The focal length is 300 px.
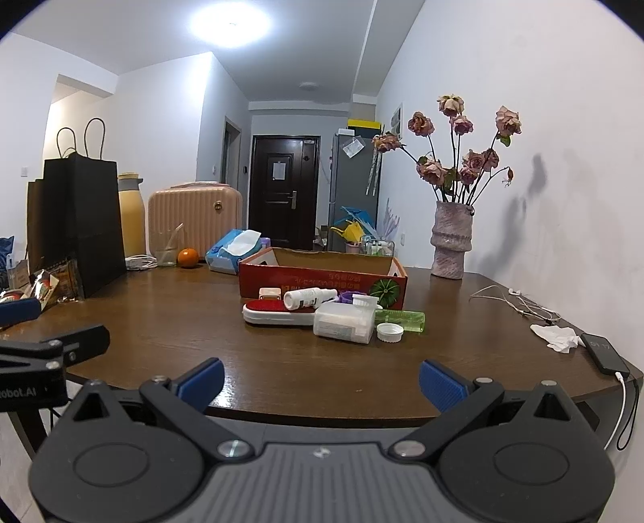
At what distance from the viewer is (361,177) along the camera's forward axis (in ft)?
10.799

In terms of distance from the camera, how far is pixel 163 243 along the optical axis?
32.69 inches

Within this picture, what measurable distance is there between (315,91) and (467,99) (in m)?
3.566

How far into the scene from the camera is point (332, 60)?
109.66 inches

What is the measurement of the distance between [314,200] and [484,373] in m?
5.000

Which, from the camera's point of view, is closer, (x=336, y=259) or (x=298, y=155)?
(x=336, y=259)

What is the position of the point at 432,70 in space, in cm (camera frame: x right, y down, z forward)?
(69.2, -139.0, 142.0)

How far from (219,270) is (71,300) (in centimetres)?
41.5

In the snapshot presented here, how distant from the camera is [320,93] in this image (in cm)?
391.5

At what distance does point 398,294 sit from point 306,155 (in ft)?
16.062

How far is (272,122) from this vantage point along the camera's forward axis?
15.155 ft

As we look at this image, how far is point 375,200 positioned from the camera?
3361 millimetres

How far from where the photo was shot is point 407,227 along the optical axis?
7.098ft

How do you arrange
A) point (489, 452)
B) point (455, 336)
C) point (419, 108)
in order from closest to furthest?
1. point (489, 452)
2. point (455, 336)
3. point (419, 108)

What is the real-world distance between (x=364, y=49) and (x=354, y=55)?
44.9cm

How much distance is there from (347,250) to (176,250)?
8.329 feet

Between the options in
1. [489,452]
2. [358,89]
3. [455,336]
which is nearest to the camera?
[489,452]

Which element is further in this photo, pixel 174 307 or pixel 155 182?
pixel 155 182

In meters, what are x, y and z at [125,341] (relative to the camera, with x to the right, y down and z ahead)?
(-0.295, 0.076, 0.372)

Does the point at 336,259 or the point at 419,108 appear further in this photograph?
the point at 419,108

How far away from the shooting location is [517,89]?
67.1 centimetres

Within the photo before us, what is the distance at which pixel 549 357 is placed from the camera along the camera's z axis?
1.266ft

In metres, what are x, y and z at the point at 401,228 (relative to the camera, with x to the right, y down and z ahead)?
(0.631, -0.500, 2.321)
